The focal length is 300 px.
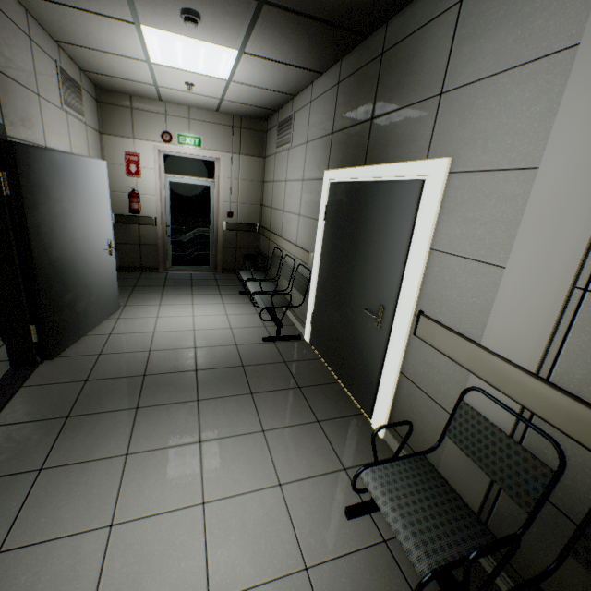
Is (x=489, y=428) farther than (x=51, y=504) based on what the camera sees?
No

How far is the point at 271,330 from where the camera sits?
4.31 meters

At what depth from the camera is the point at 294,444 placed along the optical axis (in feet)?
7.74

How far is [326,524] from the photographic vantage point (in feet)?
5.91

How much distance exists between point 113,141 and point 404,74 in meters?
5.43

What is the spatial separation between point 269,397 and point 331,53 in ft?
11.6

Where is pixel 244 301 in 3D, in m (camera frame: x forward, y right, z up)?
(5.32, -0.92, -0.11)

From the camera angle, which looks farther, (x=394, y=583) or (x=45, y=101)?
(x=45, y=101)

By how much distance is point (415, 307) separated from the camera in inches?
84.7

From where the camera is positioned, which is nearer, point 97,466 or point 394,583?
point 394,583

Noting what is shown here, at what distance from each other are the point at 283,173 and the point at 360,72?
2398mm

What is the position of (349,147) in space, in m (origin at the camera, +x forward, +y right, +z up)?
(3.03, 0.55, 1.52)

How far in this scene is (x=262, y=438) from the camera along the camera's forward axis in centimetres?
239

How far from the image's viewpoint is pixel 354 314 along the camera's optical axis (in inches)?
114

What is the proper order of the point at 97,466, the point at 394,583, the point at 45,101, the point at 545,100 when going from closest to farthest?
the point at 545,100, the point at 394,583, the point at 97,466, the point at 45,101

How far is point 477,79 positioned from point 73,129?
4770 mm

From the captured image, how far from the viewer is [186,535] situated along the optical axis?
65.8 inches

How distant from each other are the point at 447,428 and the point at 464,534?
0.54 metres

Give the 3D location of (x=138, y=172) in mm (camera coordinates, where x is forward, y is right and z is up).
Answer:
(5762, -3070, 2404)

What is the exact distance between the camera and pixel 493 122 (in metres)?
1.61

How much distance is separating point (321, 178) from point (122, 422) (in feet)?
10.7

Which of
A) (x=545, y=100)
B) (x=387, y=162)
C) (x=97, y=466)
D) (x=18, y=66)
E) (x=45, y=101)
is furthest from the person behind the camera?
(x=45, y=101)

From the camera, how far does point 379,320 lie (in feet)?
8.23
